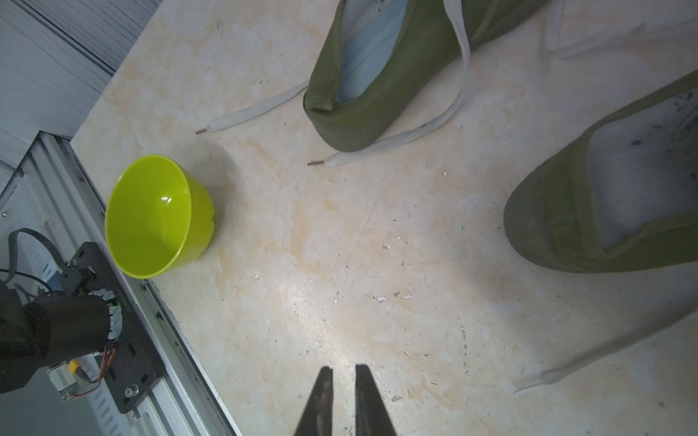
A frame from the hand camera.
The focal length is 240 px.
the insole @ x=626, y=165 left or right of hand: Right
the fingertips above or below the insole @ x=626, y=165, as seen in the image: Below
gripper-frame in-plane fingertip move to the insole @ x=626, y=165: Right by 18.6 cm; up by 5.0 cm
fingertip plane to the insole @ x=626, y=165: 10.2 cm
